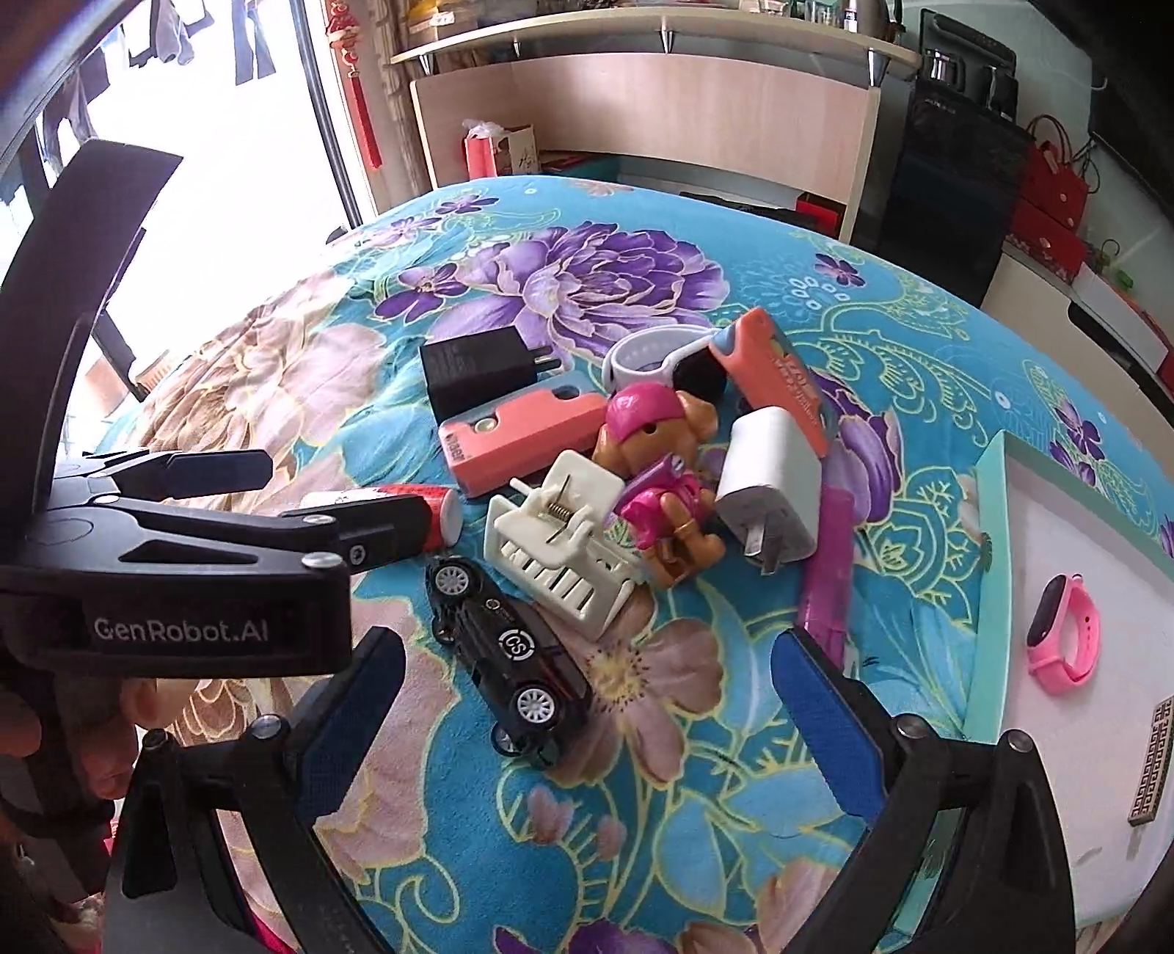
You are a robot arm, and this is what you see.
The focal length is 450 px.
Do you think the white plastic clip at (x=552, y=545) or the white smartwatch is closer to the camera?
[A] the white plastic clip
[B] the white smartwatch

[A]

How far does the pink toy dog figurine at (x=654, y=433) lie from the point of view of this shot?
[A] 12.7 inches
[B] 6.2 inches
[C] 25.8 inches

[B]

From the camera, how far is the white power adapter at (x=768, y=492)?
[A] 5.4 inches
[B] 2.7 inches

[A]

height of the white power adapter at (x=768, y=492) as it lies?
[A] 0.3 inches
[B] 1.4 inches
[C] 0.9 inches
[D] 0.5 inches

[B]

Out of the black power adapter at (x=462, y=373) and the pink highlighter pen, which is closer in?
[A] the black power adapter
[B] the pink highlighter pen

[B]

